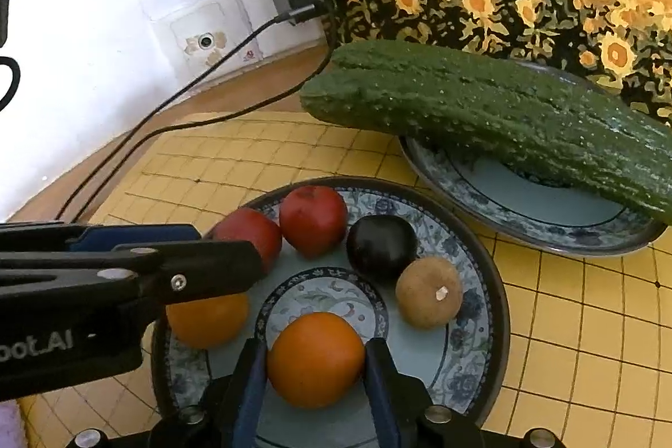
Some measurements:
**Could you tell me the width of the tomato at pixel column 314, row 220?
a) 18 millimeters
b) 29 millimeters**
b) 29 millimeters

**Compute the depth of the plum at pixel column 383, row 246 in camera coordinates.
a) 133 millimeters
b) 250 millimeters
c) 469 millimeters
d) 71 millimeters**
a) 133 millimeters

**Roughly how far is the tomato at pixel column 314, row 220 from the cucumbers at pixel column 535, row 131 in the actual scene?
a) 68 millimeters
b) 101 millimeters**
b) 101 millimeters

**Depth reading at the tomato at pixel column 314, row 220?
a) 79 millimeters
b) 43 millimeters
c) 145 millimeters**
c) 145 millimeters

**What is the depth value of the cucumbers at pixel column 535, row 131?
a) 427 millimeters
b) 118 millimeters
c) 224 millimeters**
b) 118 millimeters

